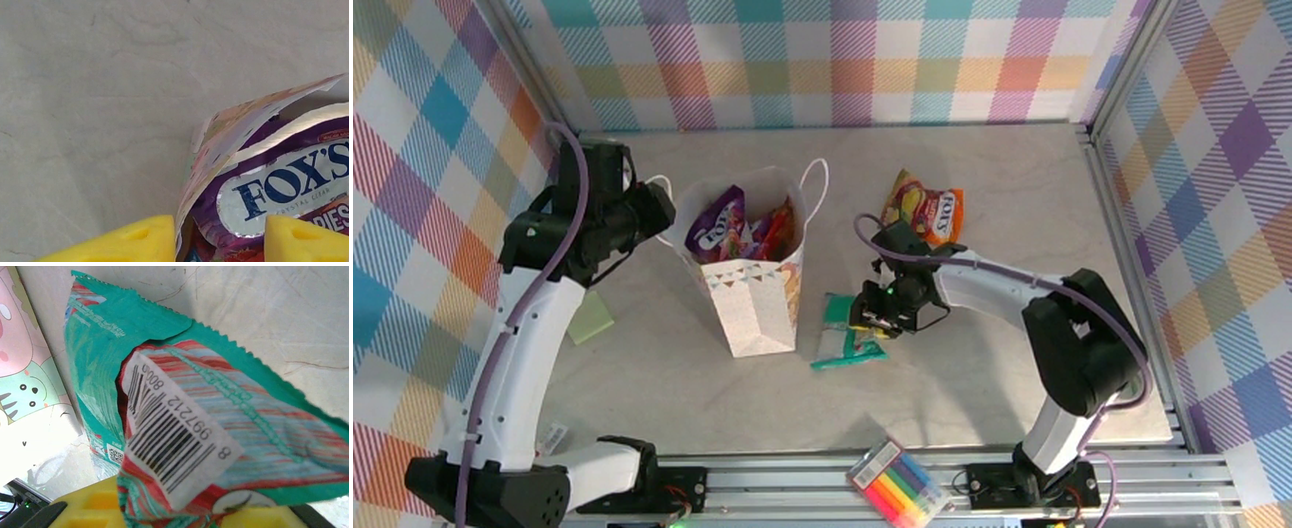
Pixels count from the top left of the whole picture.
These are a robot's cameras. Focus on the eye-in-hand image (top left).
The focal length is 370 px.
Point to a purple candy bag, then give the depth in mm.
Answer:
(299,183), 207 mm

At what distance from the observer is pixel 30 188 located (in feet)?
1.19

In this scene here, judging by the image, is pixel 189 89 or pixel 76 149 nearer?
pixel 76 149

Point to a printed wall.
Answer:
[227,131]

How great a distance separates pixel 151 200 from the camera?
1.263 feet

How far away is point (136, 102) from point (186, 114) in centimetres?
5.6

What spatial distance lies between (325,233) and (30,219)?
1.073ft

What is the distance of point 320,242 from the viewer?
74mm

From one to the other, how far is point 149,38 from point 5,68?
146mm

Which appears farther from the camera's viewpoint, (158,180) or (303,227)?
(158,180)

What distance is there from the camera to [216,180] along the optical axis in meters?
0.21

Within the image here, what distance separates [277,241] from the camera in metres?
0.08

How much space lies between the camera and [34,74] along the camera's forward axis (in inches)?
14.85

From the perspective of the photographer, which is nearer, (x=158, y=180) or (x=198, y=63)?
(x=158, y=180)

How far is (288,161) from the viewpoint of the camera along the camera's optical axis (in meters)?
0.21

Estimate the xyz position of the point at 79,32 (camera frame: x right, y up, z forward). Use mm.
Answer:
(-99, 103, 394)

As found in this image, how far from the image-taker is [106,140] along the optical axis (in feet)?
1.26

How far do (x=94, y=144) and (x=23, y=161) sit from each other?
6.4 cm

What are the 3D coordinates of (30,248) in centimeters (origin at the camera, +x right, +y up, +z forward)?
(-12.5, -10.2, 35.3)
